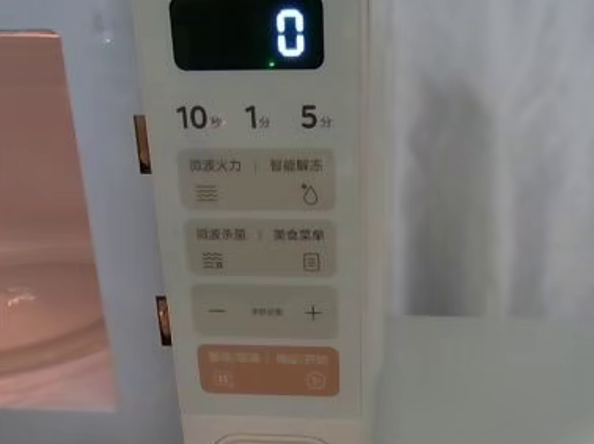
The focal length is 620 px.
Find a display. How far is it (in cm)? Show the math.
Position in the image: (219, 30)
Edges: (172, 33), (323, 31)
Size in the image = √((323 − 172)² + (33 − 31)²) = 151 px
Physical size ≈ 5.2 cm
Distance = focal length × physical size ÷ size in the image = 620 × 5.2 ÷ 151 = 21.4 cm
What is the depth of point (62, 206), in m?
0.539
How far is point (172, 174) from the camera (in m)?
0.231
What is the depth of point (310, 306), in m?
0.247
